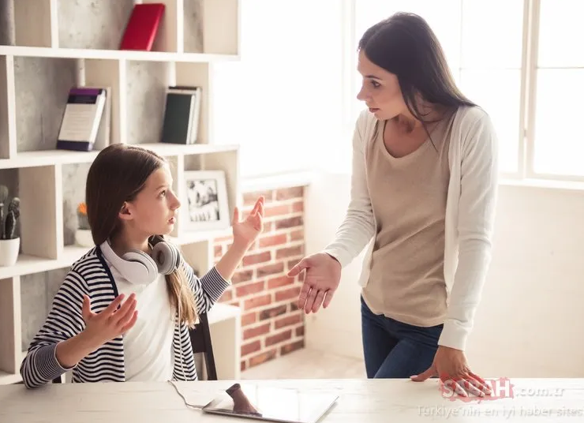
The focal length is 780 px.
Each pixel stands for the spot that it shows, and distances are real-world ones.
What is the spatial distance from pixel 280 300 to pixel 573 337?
5.26 feet

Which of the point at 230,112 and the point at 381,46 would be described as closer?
the point at 381,46

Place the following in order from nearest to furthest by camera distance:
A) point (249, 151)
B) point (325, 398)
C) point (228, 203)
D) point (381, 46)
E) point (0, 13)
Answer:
point (325, 398) < point (381, 46) < point (0, 13) < point (228, 203) < point (249, 151)

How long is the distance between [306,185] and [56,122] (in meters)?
1.79

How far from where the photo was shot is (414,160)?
2.09 m

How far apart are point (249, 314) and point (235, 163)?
1.11m

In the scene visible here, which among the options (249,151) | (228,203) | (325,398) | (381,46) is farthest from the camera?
(249,151)

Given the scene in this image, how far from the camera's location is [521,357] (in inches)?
149

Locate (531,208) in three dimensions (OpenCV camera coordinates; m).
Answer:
(1.13, -0.01, 3.70)

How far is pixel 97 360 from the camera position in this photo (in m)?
2.01

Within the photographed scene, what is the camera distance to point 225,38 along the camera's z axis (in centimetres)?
341

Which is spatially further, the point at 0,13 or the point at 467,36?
the point at 467,36

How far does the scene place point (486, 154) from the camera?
1.96 meters

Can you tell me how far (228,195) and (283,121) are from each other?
990mm

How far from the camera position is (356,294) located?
4.41 metres

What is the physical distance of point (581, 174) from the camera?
3675 millimetres

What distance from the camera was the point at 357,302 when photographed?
442cm

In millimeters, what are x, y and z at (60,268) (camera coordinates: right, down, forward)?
(-927, 229, 3130)

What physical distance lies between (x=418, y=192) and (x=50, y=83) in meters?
1.64

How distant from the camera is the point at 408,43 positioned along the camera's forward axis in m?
2.00

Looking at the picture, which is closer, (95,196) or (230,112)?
(95,196)

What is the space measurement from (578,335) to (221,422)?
8.23ft

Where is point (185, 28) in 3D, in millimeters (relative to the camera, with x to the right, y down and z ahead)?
(-480, -830, 3540)
